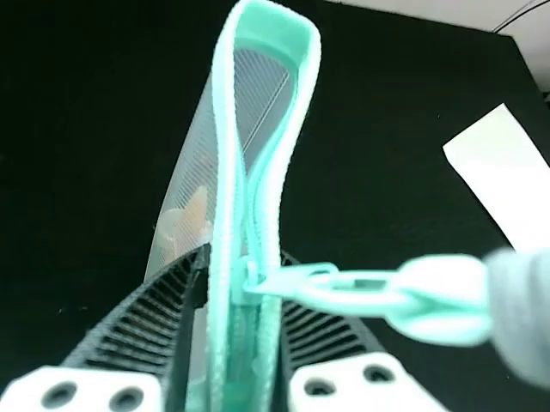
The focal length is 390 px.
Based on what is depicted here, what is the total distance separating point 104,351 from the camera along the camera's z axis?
8.5 cm

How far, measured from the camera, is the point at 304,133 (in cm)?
38.3

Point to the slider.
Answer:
[250,281]

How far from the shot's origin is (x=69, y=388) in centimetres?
7.3

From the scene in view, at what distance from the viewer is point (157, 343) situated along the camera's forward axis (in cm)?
8.9

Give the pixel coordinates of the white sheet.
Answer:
(503, 167)
